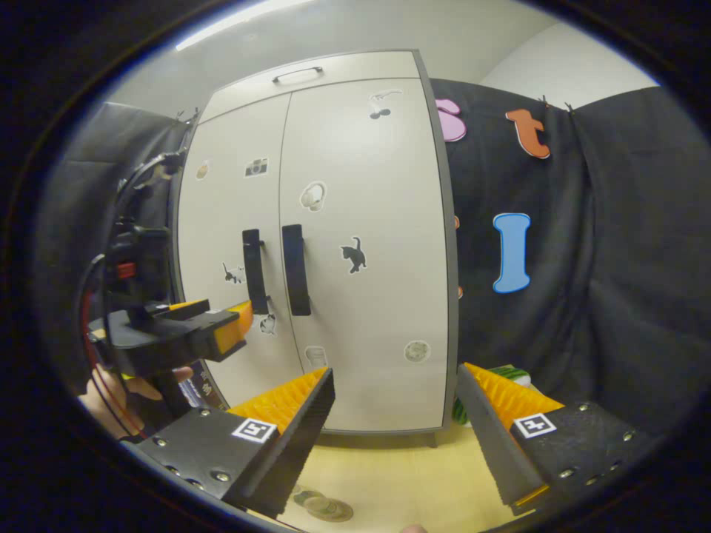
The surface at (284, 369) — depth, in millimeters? 395 mm
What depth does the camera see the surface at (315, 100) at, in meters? 0.330 m
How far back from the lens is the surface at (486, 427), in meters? 0.073 m
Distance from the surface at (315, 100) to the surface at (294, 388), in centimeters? 47.9 cm
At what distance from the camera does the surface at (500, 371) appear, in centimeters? 47.1 cm
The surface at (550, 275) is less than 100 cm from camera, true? yes
